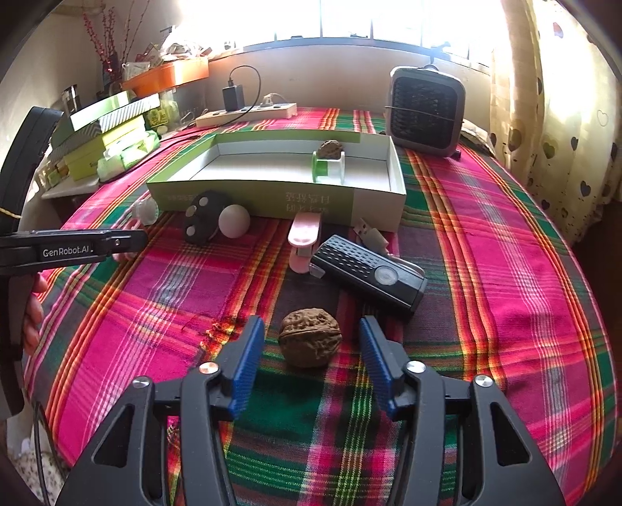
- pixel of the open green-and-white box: x=249, y=199
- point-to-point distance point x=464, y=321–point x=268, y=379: 5 in
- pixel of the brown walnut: x=310, y=343
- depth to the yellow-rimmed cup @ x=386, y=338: not in the image
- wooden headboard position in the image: no wooden headboard in this image
